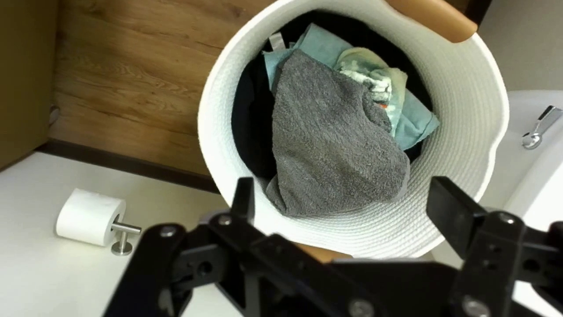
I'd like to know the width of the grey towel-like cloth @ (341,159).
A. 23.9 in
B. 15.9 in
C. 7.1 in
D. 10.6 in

C.

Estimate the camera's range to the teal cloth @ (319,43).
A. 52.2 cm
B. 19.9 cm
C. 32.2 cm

A.

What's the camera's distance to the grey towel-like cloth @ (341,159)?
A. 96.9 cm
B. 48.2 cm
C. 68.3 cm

B.

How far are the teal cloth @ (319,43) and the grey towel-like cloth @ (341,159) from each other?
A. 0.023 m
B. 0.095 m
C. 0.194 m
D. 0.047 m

C.

